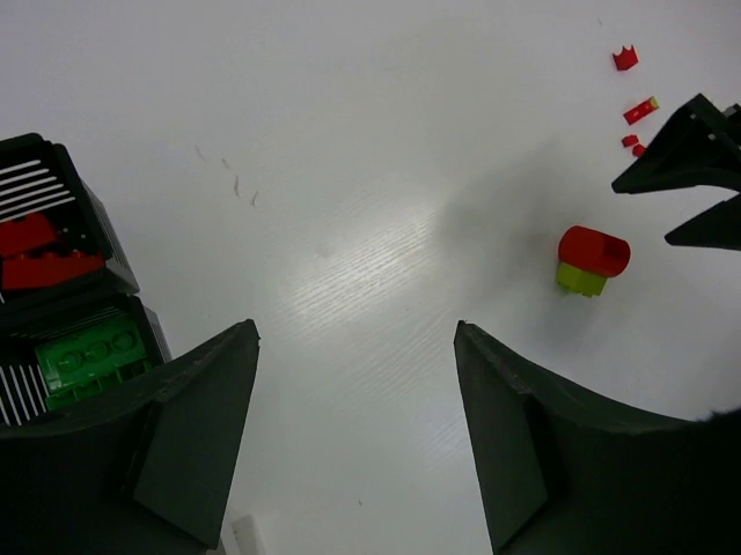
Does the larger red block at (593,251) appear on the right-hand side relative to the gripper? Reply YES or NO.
YES
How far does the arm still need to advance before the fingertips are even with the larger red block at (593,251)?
That'd be 20.0 centimetres.
